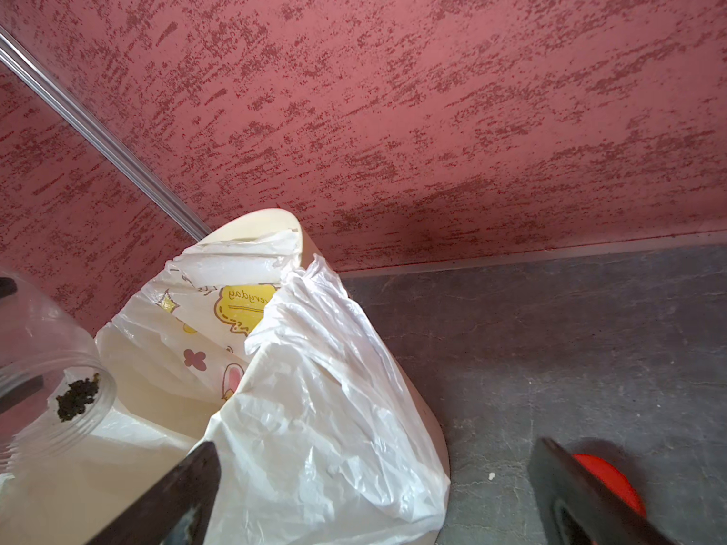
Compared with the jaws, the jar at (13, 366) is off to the left.
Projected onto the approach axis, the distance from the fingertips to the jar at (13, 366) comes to 0.069 m.
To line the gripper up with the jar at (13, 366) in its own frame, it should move 0.192 m left and 0.027 m down.
